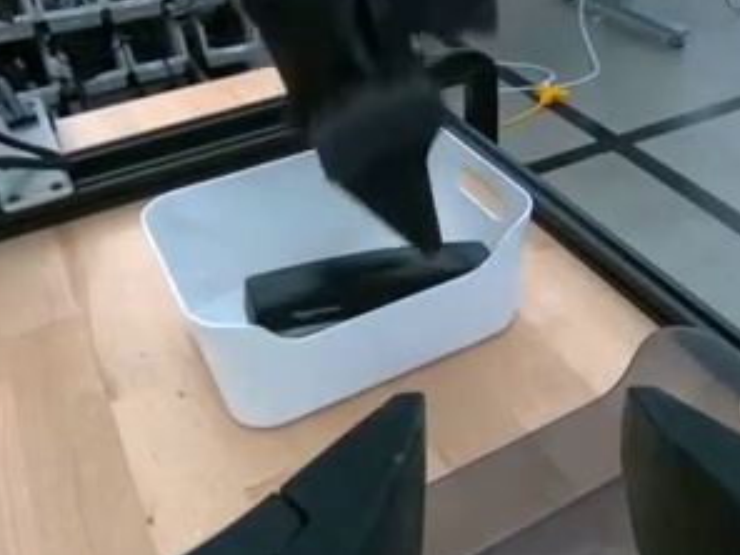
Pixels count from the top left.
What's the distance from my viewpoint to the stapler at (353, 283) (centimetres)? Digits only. 44.0
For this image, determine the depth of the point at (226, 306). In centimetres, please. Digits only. 50.5
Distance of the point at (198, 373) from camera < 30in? yes
